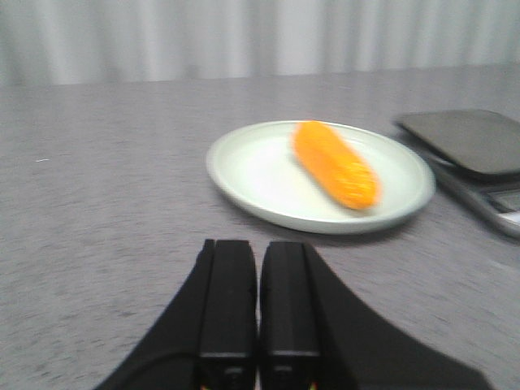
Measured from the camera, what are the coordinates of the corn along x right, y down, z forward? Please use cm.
6.3, -1.2, 34.3
